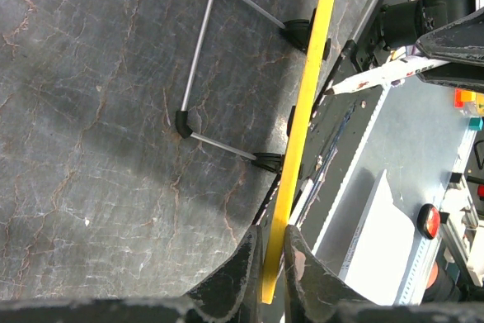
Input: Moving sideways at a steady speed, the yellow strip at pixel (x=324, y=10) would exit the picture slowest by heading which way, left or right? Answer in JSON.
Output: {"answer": "left"}
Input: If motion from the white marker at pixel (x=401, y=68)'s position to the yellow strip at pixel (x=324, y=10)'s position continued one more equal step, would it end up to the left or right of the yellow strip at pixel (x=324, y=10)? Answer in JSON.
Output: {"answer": "left"}
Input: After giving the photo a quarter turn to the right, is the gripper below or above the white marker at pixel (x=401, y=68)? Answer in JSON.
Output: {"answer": "above"}
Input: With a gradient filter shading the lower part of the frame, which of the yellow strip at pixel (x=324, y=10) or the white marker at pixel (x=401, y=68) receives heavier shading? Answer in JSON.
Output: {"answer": "the white marker"}
